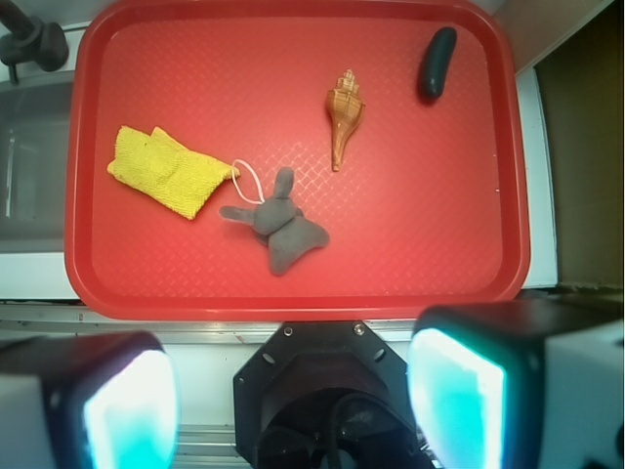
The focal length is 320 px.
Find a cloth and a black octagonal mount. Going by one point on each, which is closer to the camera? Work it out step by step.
Cloth: pixel (169, 171), depth ≈ 26.3 cm
Black octagonal mount: pixel (322, 376), depth ≈ 22.3 cm
Comparison: 22.3 < 26.3
Closer: black octagonal mount
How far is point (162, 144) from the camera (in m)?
0.271
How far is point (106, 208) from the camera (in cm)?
28.3
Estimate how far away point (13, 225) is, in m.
0.289
